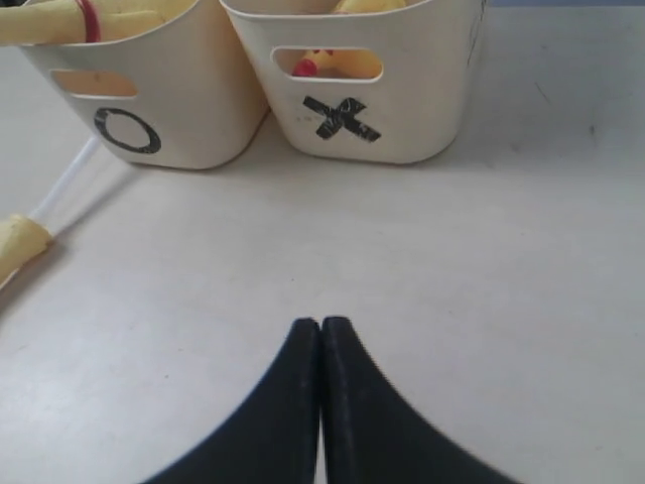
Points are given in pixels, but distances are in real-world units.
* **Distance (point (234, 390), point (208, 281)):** 9.1 centimetres
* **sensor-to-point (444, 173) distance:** 39.3 centimetres
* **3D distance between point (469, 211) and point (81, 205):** 34.6 centimetres
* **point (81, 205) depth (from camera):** 46.5 centimetres
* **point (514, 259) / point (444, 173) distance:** 9.3 centimetres
